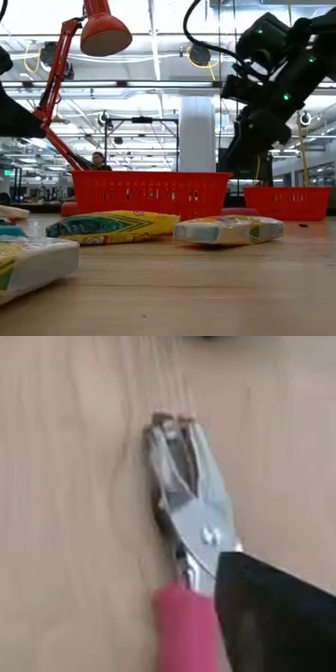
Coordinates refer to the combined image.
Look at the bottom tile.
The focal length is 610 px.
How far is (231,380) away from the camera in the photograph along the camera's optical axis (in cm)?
25.0

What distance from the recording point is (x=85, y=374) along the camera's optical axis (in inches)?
8.73

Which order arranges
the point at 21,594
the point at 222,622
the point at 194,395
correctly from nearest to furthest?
the point at 222,622 < the point at 21,594 < the point at 194,395

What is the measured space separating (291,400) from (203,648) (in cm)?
11.5

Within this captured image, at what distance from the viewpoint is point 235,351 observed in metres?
0.26

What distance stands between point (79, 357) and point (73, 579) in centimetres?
8.3

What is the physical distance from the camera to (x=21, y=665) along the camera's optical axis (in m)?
0.18

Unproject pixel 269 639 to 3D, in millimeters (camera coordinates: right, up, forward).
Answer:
(14, -19, 93)

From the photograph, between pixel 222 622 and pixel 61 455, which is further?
pixel 61 455

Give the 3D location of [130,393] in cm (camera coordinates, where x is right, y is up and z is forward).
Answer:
(-1.5, 4.1, 22.8)

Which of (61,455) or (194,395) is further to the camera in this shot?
(194,395)

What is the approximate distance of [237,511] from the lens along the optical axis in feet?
0.76

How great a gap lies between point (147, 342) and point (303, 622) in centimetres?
17.4

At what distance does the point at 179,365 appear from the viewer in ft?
0.79

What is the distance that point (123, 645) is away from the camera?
0.20 metres

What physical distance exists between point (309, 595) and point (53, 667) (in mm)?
115

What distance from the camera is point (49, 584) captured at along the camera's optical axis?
193 millimetres
